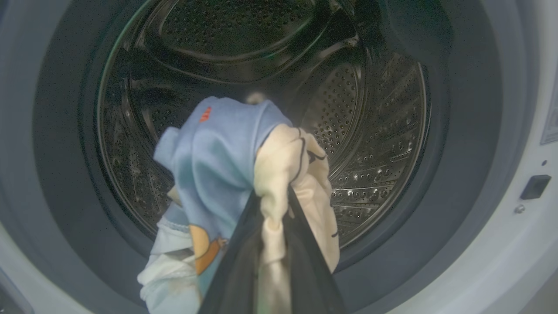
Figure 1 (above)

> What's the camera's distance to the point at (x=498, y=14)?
About 102 mm
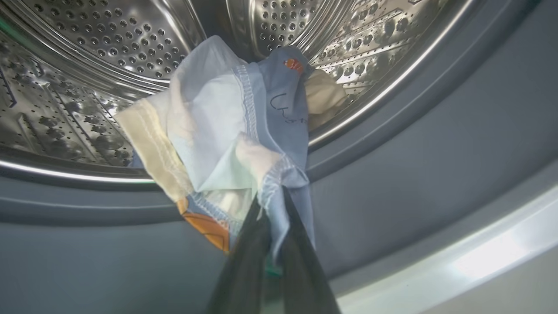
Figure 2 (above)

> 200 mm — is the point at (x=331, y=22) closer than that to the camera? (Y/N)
N
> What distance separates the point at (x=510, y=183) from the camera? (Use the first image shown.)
About 155 mm
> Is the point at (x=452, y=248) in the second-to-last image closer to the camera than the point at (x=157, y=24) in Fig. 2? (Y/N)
Y
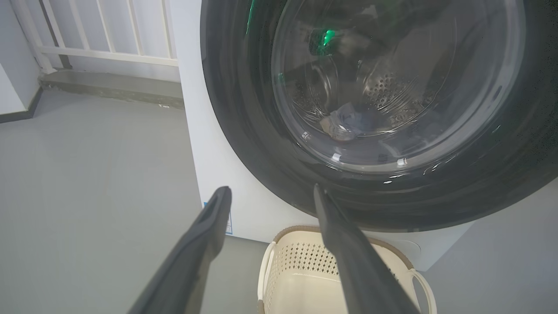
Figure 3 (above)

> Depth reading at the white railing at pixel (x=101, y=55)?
About 1071 mm
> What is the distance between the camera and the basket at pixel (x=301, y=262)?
About 536 mm
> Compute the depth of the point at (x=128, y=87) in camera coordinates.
About 1076 mm
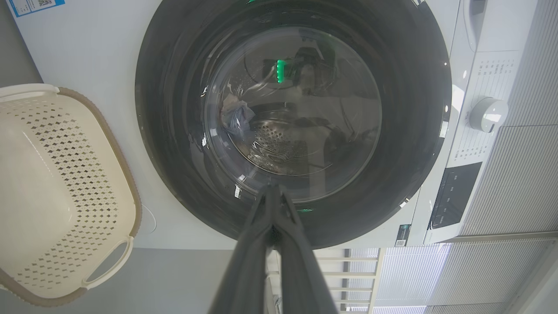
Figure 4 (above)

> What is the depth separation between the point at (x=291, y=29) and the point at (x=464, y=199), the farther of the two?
About 124 mm
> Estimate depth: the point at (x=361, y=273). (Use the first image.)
About 246 mm
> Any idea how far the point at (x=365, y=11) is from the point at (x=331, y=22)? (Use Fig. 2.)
About 50 mm
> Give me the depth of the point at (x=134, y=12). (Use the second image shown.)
About 276 mm
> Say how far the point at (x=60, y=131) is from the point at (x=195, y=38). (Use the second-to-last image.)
About 965 mm
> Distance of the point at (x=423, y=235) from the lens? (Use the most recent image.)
About 481 mm
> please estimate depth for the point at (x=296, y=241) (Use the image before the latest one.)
About 506 mm
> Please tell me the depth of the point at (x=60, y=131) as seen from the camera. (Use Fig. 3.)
About 858 mm
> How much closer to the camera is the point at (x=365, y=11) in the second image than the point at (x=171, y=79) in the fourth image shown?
63 mm
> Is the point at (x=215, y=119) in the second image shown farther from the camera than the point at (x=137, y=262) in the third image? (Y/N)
N
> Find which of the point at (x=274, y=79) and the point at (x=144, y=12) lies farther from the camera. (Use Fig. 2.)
The point at (x=144, y=12)
